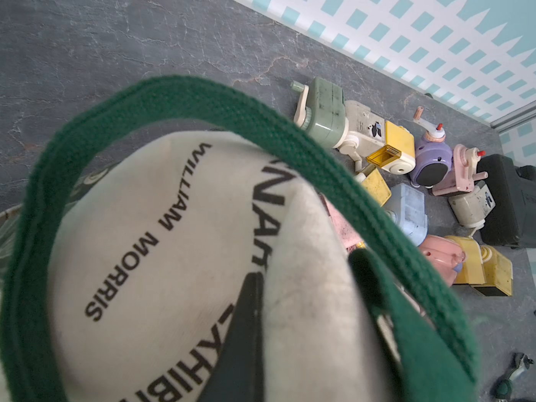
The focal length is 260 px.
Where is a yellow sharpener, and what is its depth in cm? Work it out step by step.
Position in the image: (498, 265)
Opposite edges: (490, 296), (500, 253)
Apparent size = sqrt((500 - 490)^2 + (296 - 253)^2) = 44 px
Actual size ≈ 8.6 cm
Depth = focal length * actual size / apparent size = 260 * 8.6 / 44 = 50.8 cm
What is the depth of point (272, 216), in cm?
10.0
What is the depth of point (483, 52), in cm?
55.3
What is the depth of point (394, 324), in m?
0.068
